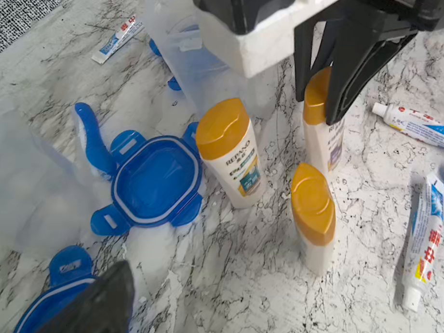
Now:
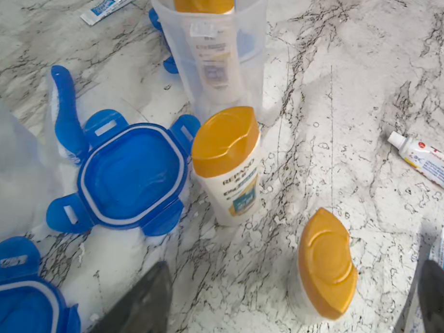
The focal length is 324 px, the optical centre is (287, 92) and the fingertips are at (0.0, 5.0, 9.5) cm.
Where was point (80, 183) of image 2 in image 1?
[114, 195]
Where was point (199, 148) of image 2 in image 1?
[200, 136]
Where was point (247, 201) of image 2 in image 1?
[252, 180]
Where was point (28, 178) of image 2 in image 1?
[71, 197]
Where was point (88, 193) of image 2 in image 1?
[122, 201]
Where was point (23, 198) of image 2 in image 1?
[70, 213]
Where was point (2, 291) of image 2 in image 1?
[65, 290]
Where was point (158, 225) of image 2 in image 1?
[182, 217]
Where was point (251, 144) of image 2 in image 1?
[244, 126]
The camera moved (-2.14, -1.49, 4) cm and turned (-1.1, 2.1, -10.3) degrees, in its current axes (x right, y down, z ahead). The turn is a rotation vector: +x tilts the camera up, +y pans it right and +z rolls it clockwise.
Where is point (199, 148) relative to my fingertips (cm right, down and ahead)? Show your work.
Match in image 1: (200, 136)
Lens distortion: small
With the camera's turn undone = (200, 136) rotated by (1.1, -2.1, 10.3) degrees = (181, 113)
Disparity in y = 113 - 148 = -35 px
Pixels from centre = 113 - 92 = 21 px
Depth = (focal length * move down - pixels from centre * move ahead) / disparity = (324 * (-1.49) - 21 * 4) / (-35) = (-482.76 - 84) / (-35) = -566.76 / (-35) = 16.2 cm
Right of the camera = (x - centre x) * depth / focal length = (199 - 287) * 16.2 / 324 = -4.4 cm
Down from the camera = (y - centre y) * depth / focal length = (148 - 92) * 16.2 / 324 = 2.8 cm
Offset = (right, down, depth) - fingertips = (-4.4, 2.8, 16.2) - (0.0, 5.0, 9.5) = (-4.4, -2.2, 6.7) cm
Between the fingers? no
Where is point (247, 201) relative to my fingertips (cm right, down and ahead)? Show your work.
Match in image 1: (252, 180)
Lens distortion: small
With the camera's turn undone = (252, 180) rotated by (1.1, -2.1, 10.3) degrees = (226, 165)
Disparity in y = 165 - 201 = -36 px
Pixels from centre = 165 - 92 = 73 px
Depth = (focal length * move down - pixels from centre * move ahead) / disparity = (324 * (-1.49) - 73 * 4) / (-36) = (-482.76 - 292) / (-36) = -774.76 / (-36) = 21.5 cm
Right of the camera ~ -2.7 cm
Down from the camera ~ 6.8 cm
Offset = (right, down, depth) - fingertips = (-2.7, 6.8, 21.5) - (0.0, 5.0, 9.5) = (-2.7, 1.8, 12.0) cm
Between the fingers? no
